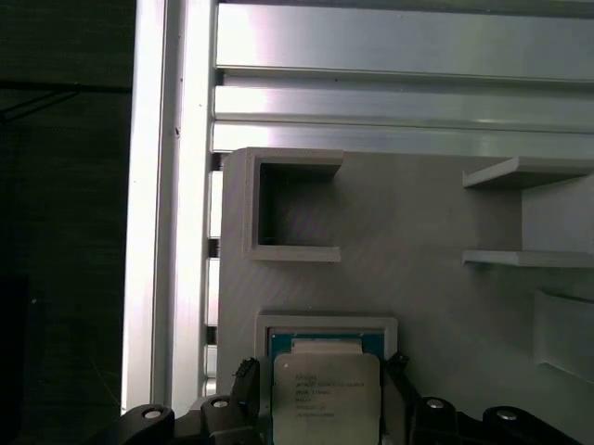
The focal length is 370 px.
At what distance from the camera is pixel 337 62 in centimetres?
17.2

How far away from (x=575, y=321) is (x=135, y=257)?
0.186 m

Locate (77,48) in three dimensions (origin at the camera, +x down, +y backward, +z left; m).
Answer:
(-0.500, -1.015, 0.610)

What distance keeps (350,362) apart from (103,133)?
1069 millimetres

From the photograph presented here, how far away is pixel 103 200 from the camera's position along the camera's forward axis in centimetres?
99.9

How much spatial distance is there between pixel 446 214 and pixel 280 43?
11.0 cm

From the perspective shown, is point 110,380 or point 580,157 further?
point 110,380

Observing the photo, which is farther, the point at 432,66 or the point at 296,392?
the point at 432,66

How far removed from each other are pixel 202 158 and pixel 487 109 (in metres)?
0.136

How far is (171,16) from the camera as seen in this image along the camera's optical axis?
0.171 metres

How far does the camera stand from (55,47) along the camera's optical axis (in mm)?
1014

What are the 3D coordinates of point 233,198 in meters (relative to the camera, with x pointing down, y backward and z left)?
(-0.013, -0.163, 0.028)

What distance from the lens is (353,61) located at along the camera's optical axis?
17.2 centimetres

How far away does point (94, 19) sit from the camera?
1.018 meters

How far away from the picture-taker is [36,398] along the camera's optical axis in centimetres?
97.8

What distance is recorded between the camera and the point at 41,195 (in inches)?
39.31
